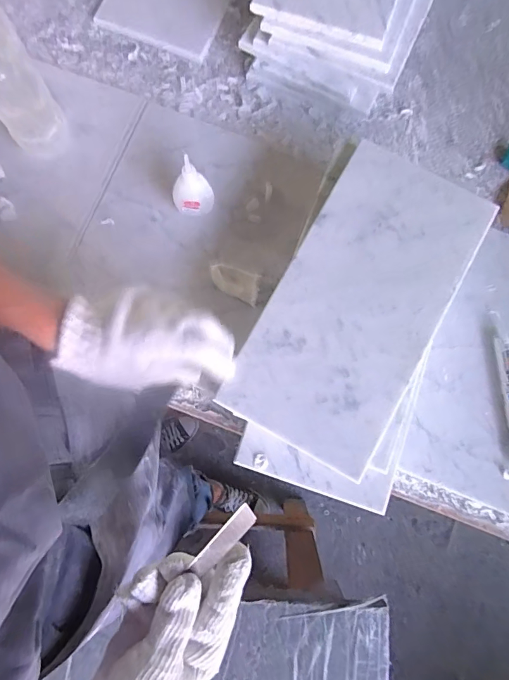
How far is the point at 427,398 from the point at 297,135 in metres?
0.356

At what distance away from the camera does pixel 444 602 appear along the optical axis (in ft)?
3.970

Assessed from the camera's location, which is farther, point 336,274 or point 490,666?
point 490,666

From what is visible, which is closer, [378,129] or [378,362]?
[378,362]

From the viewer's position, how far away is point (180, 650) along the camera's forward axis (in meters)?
0.266

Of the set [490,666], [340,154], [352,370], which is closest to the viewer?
[352,370]

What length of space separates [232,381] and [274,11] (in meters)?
0.414

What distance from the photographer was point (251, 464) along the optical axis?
0.401 metres

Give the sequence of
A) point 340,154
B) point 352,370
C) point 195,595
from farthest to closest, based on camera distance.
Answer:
point 340,154 → point 352,370 → point 195,595

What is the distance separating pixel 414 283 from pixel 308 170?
20.1 cm

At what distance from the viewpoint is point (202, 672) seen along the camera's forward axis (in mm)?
275

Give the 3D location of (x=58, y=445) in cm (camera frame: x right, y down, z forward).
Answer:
(-15.2, 8.2, 31.4)

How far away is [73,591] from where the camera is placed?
0.293m

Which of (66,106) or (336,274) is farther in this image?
(66,106)

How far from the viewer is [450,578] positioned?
47.94 inches

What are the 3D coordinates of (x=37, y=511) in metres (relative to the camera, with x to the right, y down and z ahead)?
(-0.110, 0.087, 0.203)

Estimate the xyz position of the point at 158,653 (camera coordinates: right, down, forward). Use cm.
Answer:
(-6.2, 20.1, 25.8)

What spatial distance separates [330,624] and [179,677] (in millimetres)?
392

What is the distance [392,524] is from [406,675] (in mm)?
453

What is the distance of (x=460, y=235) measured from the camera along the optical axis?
0.428 m

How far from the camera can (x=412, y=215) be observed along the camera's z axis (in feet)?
1.411

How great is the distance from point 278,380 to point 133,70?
45.1 centimetres

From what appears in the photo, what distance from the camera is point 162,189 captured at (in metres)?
0.507
